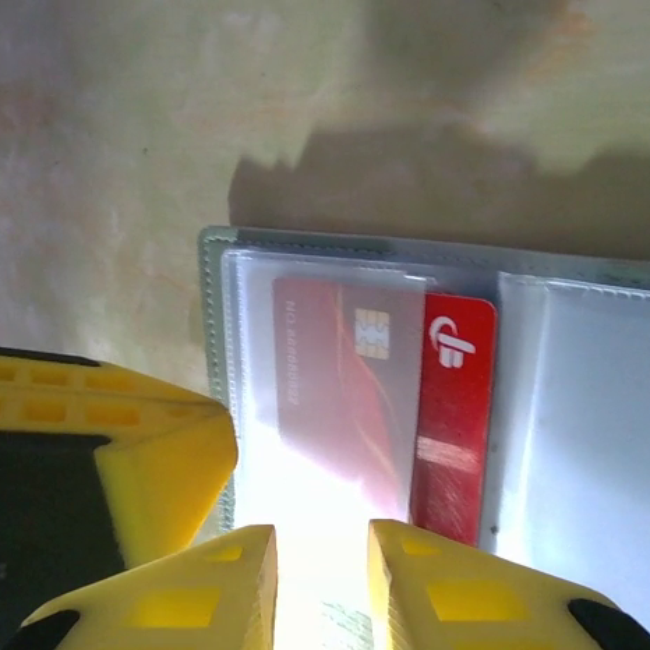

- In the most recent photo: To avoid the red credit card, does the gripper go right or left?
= left
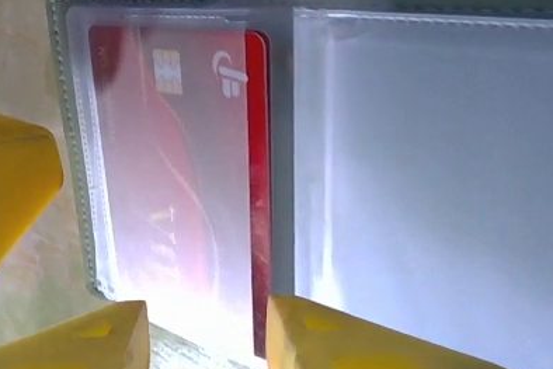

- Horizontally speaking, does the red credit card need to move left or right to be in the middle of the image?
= right
